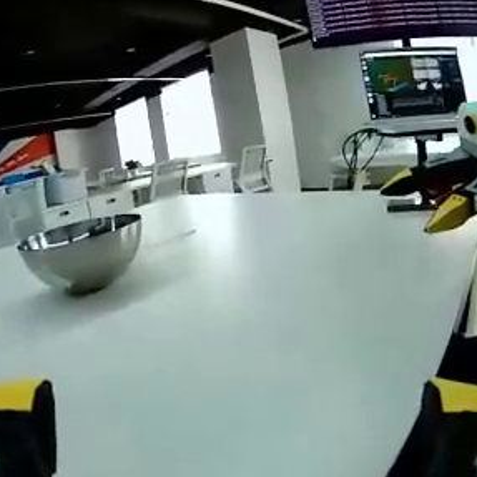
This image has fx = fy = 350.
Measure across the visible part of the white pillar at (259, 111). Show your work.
True span: about 101.1 cm
Edge pixels: (218, 119), (288, 106)
Apparent span = sqrt((288 - 218)^2 + (119 - 106)^2) = 71 px
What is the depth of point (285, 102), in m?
4.81
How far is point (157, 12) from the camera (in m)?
3.52
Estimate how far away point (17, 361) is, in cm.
29.5
